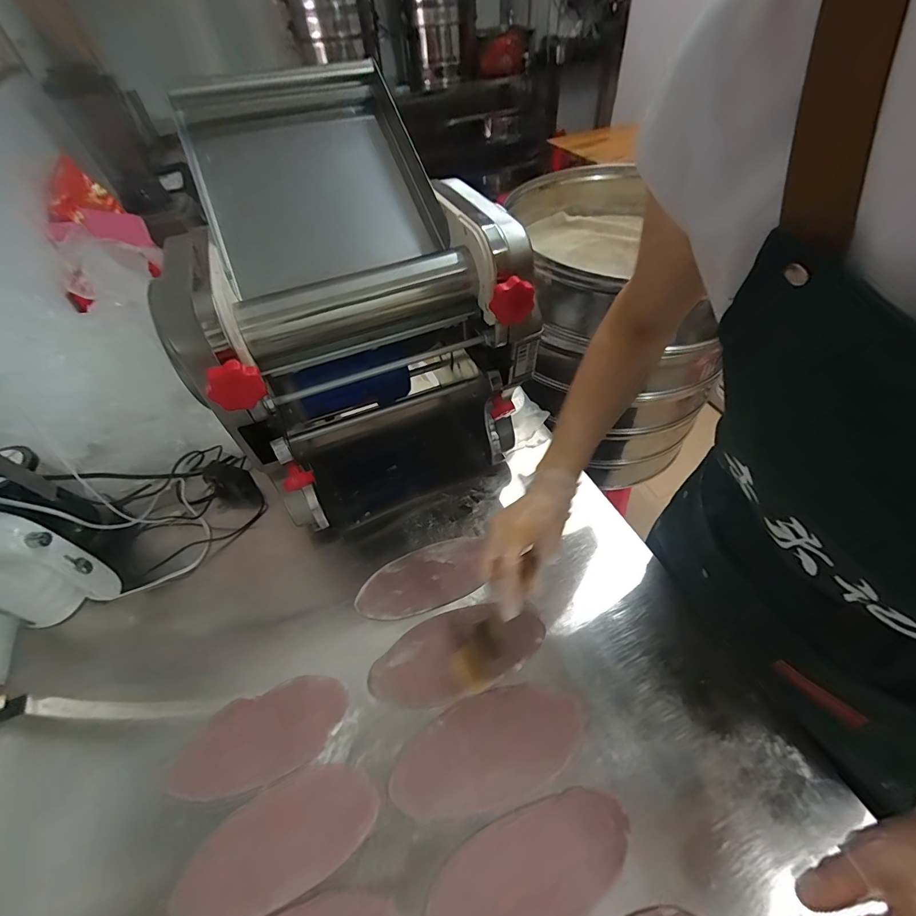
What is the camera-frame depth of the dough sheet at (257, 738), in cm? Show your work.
Edges: (167, 785), (347, 695)
Real span across the line of sight ≈ 21.5 cm
Span in pixels = √((347 − 167)² + (785 − 695)²) = 201 px
Focal length ≈ 420 px
Distance = focal length × real span ÷ span in pixels = 420 × 21.5 ÷ 201 = 44.9 cm
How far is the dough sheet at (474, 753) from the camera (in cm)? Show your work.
Edges: (388, 793), (583, 717)
Real span across the line of sight ≈ 21.7 cm
Span in pixels = √((583 − 388)² + (793 − 717)²) = 209 px
Distance = focal length × real span ÷ span in pixels = 420 × 21.7 ÷ 209 = 43.6 cm
